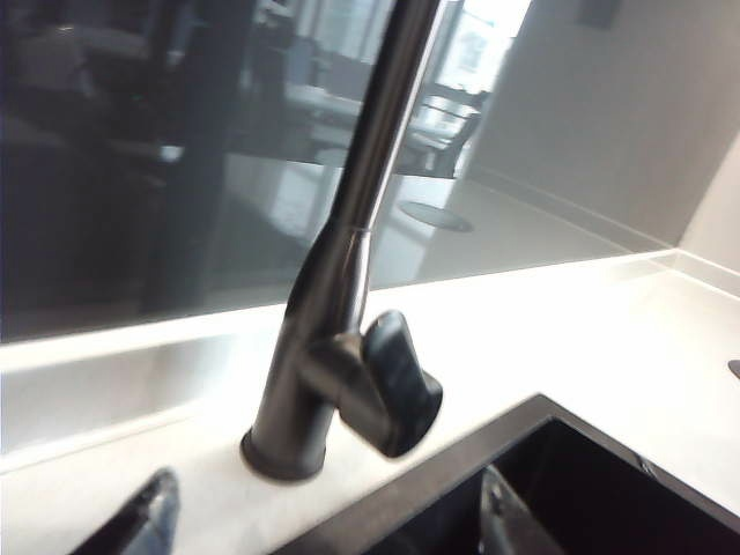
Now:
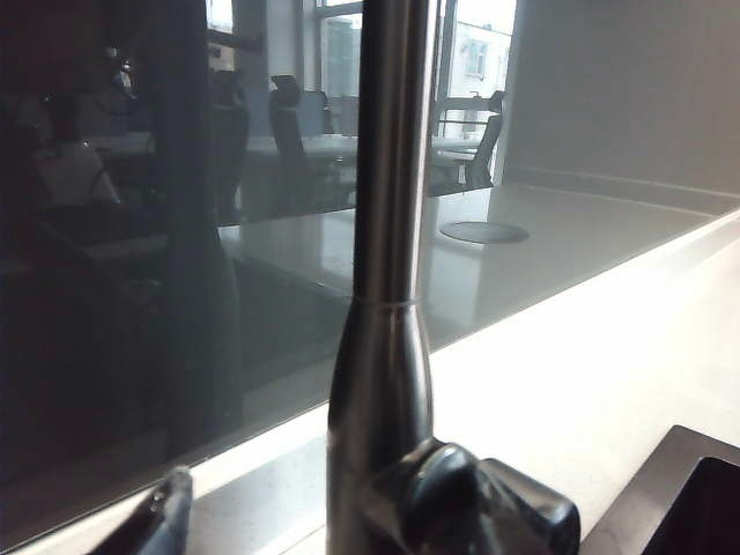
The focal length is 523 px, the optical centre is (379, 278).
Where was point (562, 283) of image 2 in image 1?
[487, 269]
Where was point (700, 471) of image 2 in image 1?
[547, 428]
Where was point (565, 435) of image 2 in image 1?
[455, 381]
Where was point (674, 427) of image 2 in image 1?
[538, 394]
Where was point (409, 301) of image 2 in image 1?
[367, 229]
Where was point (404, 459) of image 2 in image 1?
[335, 337]
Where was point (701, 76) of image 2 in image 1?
[648, 128]
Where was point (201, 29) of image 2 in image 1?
out of view
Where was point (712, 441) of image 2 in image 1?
[562, 409]
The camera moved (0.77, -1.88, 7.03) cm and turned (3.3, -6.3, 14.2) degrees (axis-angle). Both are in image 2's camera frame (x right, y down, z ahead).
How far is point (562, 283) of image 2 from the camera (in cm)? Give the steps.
In image 1: (487, 269)
Lens distortion: small
Corrected for the turn = (487, 269) rotated by (-3.3, 6.3, -14.2) degrees = (546, 265)
Disparity in y = 265 - 283 = -18 px
Pixels from centre = 265 - 278 = -13 px
Depth = (focal length * move down - pixels from centre * move ahead) / disparity = (523 * (-1.88) - (-13) * 7.03) / (-18) = (-983.24 - (-91.39)) / (-18) = -891.85 / (-18) = 49.5 cm
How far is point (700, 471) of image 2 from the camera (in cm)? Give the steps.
In image 1: (547, 428)
Lens distortion: small
Corrected for the turn = (547, 428) rotated by (-3.3, 6.3, -14.2) degrees = (654, 412)
Disparity in y = 412 - 471 = -59 px
Pixels from centre = 412 - 278 = 134 px
Depth = (focal length * move down - pixels from centre * move ahead) / disparity = (523 * (-1.88) - 134 * 7.03) / (-59) = (-983.24 - 942.02) / (-59) = -1925.26 / (-59) = 32.6 cm
